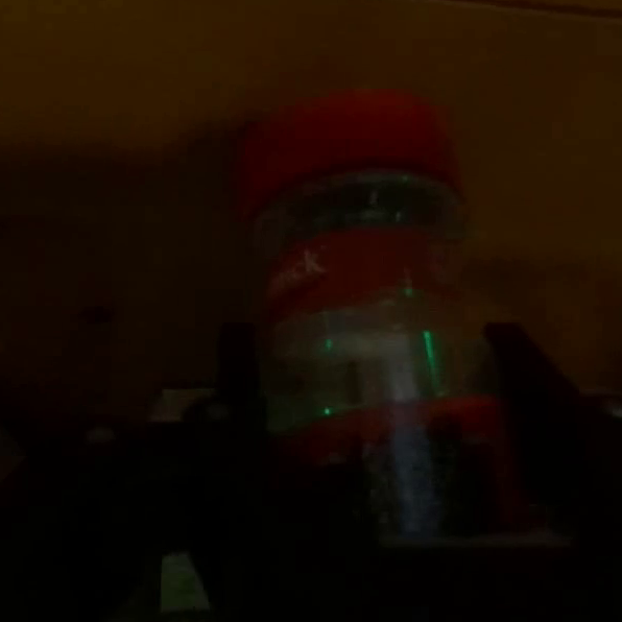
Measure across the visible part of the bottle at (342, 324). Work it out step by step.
True size ≈ 3.8 cm
Opposite edges: (263, 339), (458, 304)
Size in pixels = √((458 − 263)² + (339 − 304)²) = 198 px
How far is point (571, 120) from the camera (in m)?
0.20
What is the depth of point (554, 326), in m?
0.27
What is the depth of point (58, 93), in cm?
18.4
